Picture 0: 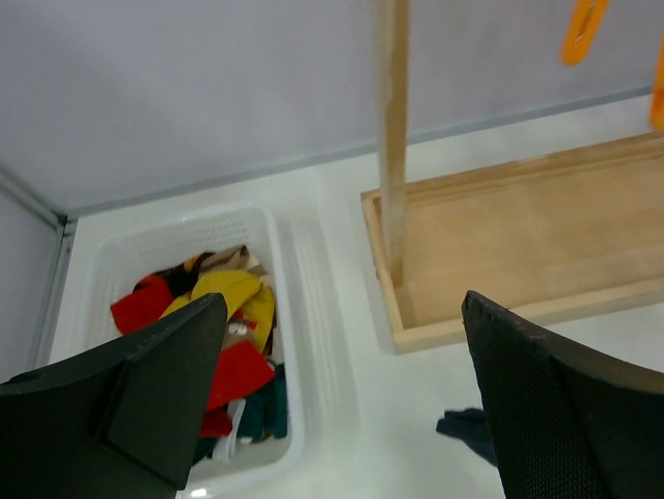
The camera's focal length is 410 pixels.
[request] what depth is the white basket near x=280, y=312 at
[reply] ~47.1 cm
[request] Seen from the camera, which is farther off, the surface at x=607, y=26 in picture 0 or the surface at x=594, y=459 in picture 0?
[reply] the surface at x=607, y=26 in picture 0
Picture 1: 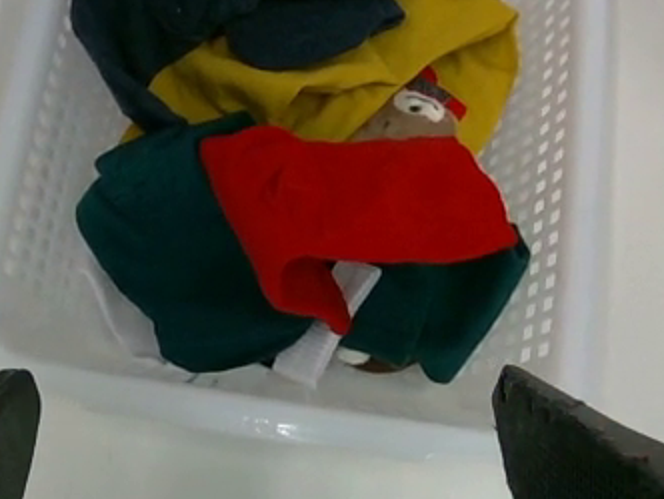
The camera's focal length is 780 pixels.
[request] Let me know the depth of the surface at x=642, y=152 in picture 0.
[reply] ~61.1 cm
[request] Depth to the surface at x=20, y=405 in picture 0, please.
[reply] ~5.7 cm
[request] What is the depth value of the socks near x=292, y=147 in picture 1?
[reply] ~33.1 cm
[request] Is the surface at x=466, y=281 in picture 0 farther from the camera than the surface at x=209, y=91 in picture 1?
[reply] yes
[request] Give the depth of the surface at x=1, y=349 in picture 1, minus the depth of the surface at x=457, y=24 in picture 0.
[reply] -26.8 cm
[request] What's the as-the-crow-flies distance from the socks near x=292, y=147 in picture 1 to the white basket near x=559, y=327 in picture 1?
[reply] ~13.5 cm
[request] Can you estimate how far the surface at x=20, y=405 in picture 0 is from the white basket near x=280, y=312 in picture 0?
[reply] ~41.7 cm
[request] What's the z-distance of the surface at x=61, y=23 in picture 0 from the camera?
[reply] ~49.5 cm
